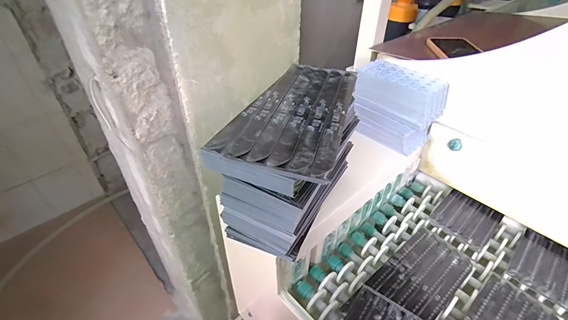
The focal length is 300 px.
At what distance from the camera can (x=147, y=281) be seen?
73.28 inches

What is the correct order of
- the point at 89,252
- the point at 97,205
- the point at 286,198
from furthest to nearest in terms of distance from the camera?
the point at 97,205
the point at 89,252
the point at 286,198

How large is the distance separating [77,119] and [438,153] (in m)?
2.156

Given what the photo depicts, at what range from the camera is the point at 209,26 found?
58.9 centimetres

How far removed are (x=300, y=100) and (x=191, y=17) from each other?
33.8 centimetres

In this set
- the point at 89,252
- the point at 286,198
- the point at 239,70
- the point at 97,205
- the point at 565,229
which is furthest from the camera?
the point at 97,205

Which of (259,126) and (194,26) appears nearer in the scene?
(259,126)

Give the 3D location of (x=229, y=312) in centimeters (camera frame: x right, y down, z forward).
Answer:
(-23.6, 66.1, 128.5)

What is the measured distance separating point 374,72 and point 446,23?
425 mm

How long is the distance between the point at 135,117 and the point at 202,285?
0.700m

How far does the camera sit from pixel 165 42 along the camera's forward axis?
0.539m

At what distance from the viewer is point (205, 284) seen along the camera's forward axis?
3.492 feet

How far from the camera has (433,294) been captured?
0.443 meters

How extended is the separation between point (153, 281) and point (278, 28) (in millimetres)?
1788

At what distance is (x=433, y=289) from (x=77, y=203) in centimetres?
225.0

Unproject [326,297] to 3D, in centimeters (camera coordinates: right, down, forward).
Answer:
(6.6, 21.4, 46.3)

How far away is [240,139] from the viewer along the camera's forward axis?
0.954ft

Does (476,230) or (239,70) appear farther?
(239,70)

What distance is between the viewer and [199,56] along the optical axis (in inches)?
23.72

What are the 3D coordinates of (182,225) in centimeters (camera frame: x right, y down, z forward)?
(-28.3, 18.2, 83.0)

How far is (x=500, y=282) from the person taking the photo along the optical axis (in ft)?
1.507

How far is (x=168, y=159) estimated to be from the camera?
0.696 meters

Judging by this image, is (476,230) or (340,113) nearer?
(340,113)
